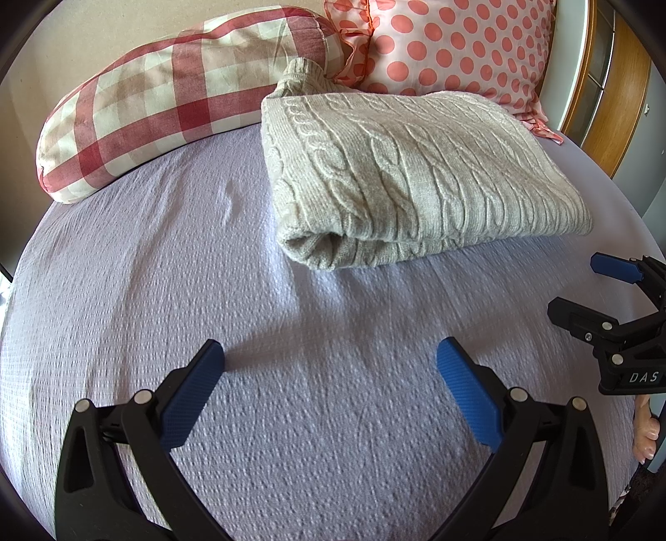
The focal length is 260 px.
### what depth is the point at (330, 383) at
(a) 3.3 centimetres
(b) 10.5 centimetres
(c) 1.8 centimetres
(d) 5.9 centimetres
b

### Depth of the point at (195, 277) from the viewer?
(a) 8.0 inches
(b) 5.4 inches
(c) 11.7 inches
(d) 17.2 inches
b

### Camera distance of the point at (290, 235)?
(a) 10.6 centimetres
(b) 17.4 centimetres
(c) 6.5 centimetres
a

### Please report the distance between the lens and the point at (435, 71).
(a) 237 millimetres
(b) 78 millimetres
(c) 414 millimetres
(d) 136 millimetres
a

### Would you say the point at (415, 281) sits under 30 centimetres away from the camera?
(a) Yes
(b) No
a

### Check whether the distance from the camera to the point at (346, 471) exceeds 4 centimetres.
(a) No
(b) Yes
b

